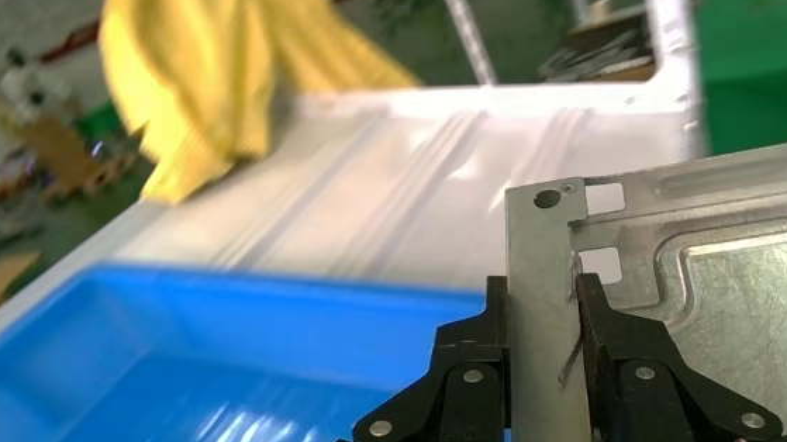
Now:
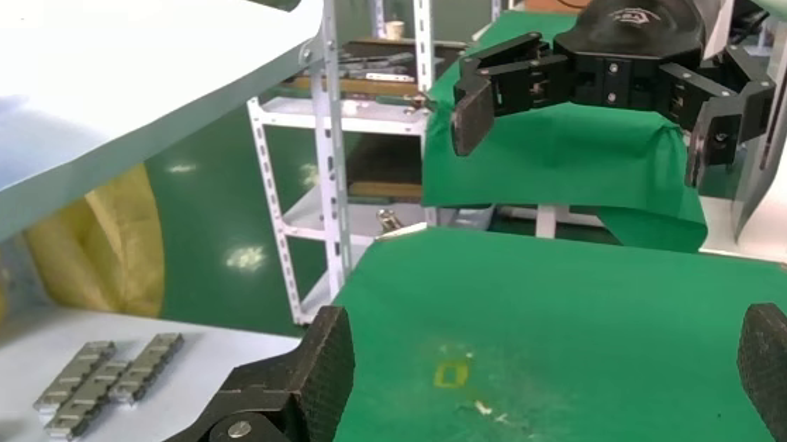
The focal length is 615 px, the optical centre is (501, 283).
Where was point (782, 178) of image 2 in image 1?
out of view
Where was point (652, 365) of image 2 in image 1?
out of view
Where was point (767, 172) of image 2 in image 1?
out of view
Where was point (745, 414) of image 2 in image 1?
out of view
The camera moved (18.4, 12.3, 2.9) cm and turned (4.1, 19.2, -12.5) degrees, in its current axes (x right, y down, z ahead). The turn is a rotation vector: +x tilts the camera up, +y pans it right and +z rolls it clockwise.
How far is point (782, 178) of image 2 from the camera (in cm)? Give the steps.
Same point in image 1: out of view, so can't triangulate
Estimated depth ≈ 178.4 cm
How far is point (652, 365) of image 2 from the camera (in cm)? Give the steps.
Same point in image 1: out of view, so can't triangulate
Estimated depth ≈ 61.4 cm
